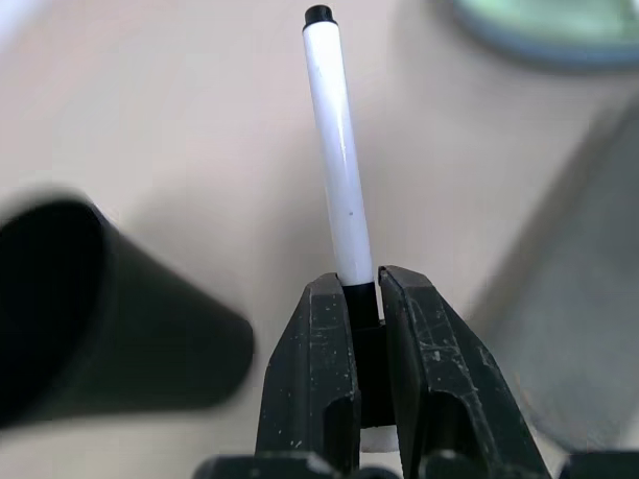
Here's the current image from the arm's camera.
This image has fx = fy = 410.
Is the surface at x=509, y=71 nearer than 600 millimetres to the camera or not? Yes
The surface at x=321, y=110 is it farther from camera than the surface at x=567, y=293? No
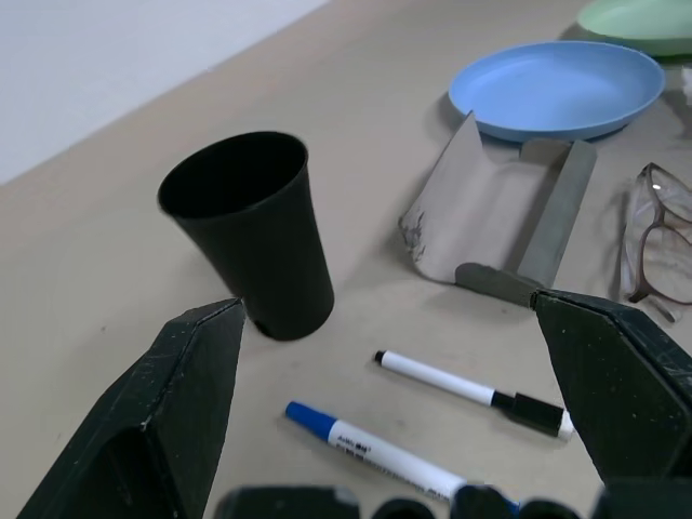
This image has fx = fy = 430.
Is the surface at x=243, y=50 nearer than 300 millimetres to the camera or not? No
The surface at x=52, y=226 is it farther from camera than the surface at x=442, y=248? Yes
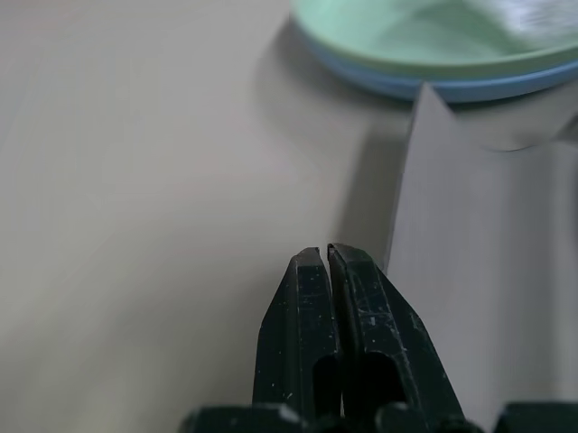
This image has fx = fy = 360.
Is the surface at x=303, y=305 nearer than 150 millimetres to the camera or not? Yes
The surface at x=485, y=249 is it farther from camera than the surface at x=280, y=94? No
